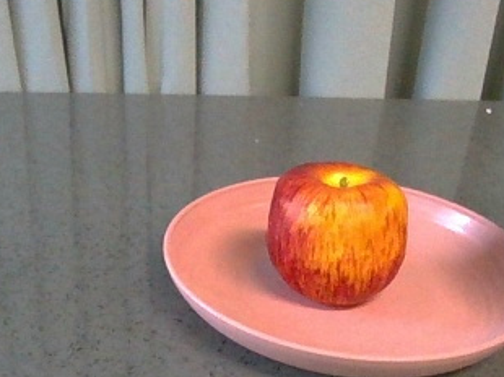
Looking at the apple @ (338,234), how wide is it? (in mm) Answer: 66 millimetres
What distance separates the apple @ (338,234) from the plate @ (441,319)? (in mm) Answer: 78 millimetres
